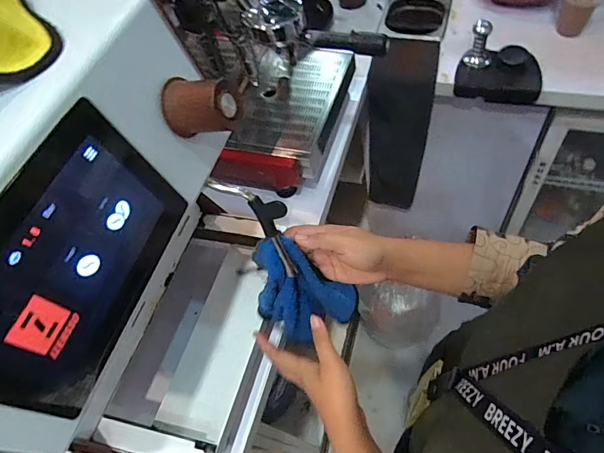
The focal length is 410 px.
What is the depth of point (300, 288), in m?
0.498
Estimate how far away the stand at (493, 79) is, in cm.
87.1
